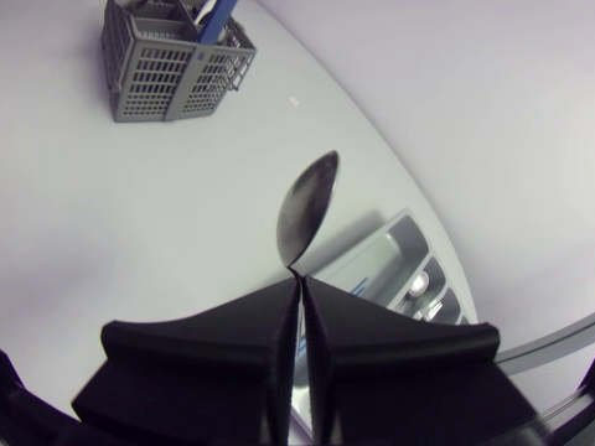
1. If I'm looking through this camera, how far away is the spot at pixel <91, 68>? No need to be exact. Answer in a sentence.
The camera is 260 mm from the spot at pixel <91, 68>.
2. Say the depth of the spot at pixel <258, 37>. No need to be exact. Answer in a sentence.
It's about 573 mm away.
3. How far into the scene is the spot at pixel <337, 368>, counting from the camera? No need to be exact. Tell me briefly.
Roughly 38 mm.
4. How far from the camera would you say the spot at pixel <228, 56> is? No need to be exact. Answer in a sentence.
That's 263 mm.
